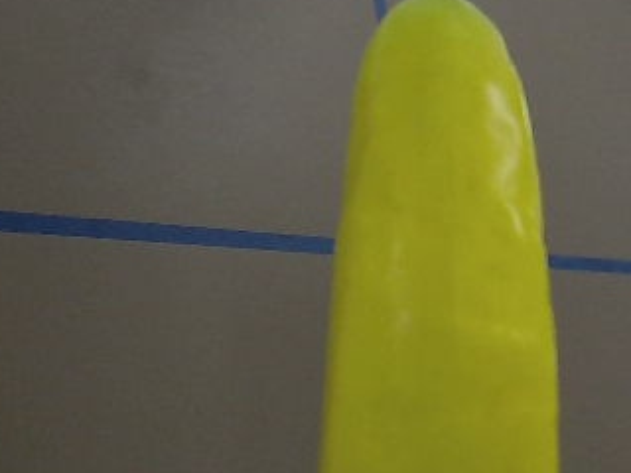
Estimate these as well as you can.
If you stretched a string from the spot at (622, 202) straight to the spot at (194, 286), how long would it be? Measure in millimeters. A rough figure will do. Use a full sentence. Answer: In the real scene, the spot at (622, 202) and the spot at (194, 286) are separated by 367 mm, point to point.
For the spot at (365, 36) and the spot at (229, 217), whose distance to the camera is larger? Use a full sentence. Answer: Of the pair the spot at (365, 36) and the spot at (229, 217), the one farther out is the spot at (365, 36).
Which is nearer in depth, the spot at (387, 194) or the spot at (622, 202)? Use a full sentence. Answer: Weighing the spot at (387, 194) against the spot at (622, 202) for camera distance, the nearer is the spot at (387, 194).
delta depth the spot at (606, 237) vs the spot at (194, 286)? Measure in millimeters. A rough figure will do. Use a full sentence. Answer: The additional distance from the camera to the spot at (606, 237), beyond the spot at (194, 286), is 189 mm.
